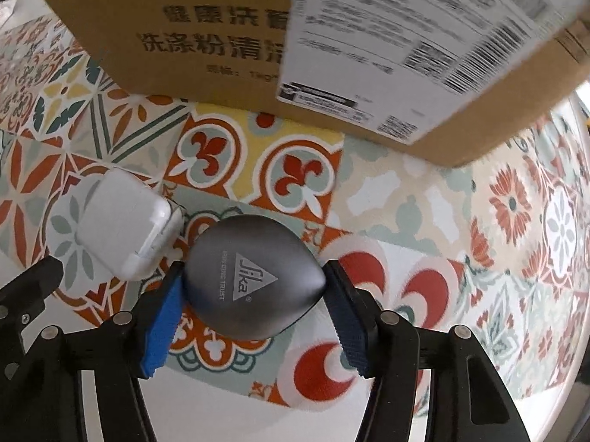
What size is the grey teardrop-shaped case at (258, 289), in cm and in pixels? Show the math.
Physical span ≈ 5.0 cm
Edge pixels: (209, 228), (288, 326)
Apparent span = √((288 − 209)² + (326 − 228)²) = 126 px
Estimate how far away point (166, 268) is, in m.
0.13
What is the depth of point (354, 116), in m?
0.12
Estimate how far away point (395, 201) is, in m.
0.13
